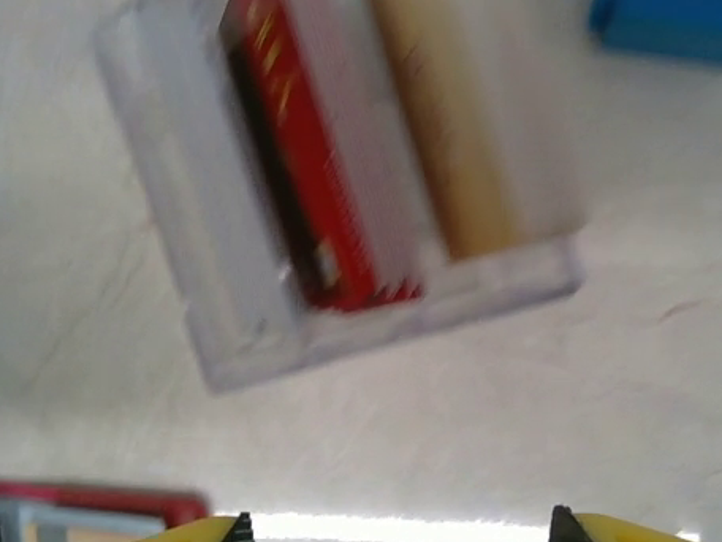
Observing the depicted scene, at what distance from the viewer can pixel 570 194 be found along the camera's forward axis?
18.8cm

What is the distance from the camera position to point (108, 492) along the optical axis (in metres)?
0.230

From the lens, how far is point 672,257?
0.183 meters

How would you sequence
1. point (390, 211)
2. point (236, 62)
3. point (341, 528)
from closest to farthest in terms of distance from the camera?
point (390, 211) < point (236, 62) < point (341, 528)

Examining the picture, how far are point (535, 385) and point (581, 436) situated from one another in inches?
0.85

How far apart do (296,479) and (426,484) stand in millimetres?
45

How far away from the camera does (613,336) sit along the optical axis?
18.7cm

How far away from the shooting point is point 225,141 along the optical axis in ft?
0.499

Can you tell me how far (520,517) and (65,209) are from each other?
19.0 centimetres

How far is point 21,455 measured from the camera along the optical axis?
0.781ft

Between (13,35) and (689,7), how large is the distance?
0.216m

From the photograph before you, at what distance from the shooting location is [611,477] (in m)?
0.190

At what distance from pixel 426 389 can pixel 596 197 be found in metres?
0.080

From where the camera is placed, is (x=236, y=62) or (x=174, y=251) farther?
(x=174, y=251)

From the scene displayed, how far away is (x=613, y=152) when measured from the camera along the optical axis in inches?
7.28

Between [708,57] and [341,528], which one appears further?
[341,528]

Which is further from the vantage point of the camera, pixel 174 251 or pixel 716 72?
pixel 174 251

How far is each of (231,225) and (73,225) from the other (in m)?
0.104

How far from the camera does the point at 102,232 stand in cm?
22.4

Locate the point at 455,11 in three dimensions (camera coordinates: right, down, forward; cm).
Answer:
(1.8, -4.8, 11.9)

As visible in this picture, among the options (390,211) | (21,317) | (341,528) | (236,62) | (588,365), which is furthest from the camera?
(21,317)

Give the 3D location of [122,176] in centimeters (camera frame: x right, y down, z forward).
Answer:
(-8.2, -3.2, 22.1)

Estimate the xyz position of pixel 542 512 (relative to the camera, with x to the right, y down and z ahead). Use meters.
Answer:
(0.059, 0.079, 0.195)
